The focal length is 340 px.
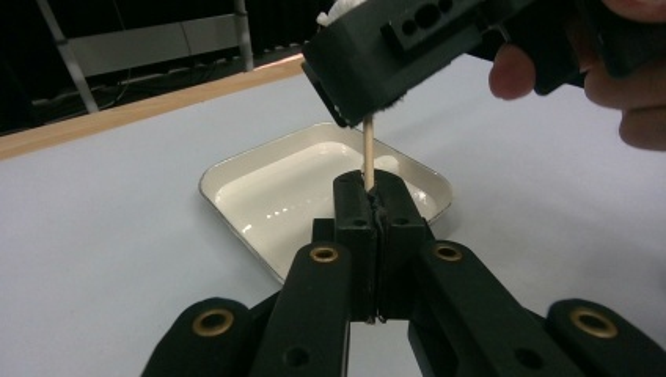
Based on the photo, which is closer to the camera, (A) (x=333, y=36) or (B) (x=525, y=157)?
(A) (x=333, y=36)

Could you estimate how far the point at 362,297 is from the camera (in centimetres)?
7.8

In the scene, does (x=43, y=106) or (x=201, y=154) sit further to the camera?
(x=43, y=106)

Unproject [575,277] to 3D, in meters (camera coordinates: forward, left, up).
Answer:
(0.218, -0.156, -0.057)

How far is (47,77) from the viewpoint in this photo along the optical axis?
1.609m

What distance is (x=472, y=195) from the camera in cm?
27.8

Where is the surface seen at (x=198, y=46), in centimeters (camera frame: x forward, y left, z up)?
(160.8, 63.7, 67.6)

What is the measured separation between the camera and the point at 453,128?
36.3 cm

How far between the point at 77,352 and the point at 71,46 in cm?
159.3

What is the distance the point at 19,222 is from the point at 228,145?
16.6 centimetres

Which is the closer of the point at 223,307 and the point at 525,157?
the point at 223,307

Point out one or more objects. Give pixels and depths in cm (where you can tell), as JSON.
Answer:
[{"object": "thin wooden stick", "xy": [366, 148]}, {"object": "tray", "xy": [236, 168], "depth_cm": 28.2}]

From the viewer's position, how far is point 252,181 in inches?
11.19

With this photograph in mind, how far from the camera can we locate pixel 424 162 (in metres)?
0.313

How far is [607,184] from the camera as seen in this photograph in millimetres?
291

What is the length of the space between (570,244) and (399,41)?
0.232 meters

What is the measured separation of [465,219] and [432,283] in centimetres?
20.9

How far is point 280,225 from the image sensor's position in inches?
9.70
